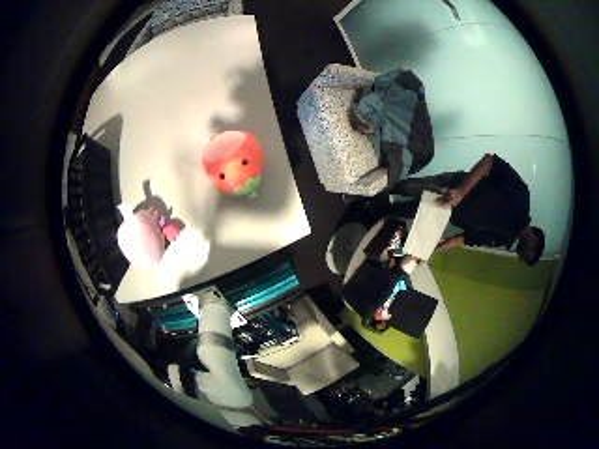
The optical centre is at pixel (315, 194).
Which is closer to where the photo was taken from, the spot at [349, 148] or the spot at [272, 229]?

The spot at [272, 229]

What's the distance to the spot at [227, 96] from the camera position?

262mm

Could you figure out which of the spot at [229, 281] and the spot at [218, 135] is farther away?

The spot at [229, 281]

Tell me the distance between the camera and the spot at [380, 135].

946mm

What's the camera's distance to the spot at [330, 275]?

1402mm

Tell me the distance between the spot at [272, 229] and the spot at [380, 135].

985mm

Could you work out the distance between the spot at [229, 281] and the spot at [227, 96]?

497mm

